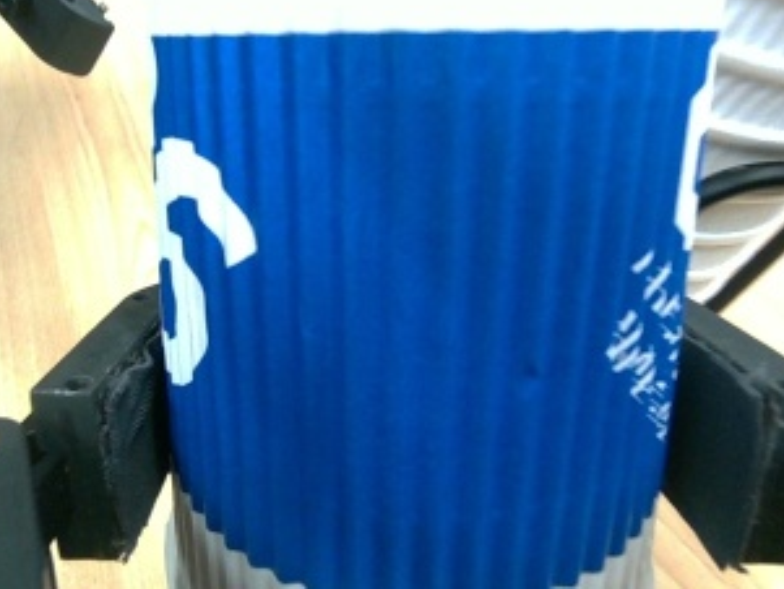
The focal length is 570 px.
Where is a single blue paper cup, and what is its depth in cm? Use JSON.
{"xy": [425, 277], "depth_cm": 5.0}
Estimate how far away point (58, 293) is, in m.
0.24
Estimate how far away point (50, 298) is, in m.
0.23
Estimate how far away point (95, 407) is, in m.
0.06
